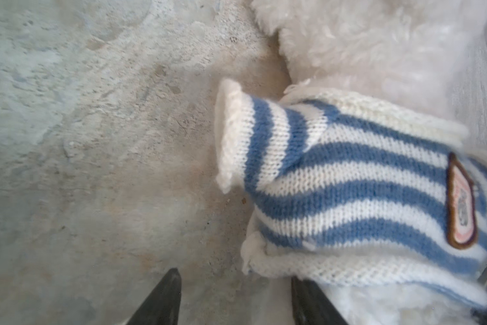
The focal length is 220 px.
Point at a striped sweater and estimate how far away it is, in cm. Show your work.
Location: (355, 177)
Endpoints: (351, 284), (377, 100)
Size in pixels = √((377 − 351)² + (284 − 100)²) = 186 px
Physical size ≈ 7.1 cm
Depth = focal length × physical size ÷ size in pixels = 220 × 7.1 ÷ 186 = 8.4 cm
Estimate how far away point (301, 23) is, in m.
0.15
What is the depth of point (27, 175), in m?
0.10
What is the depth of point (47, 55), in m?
0.11
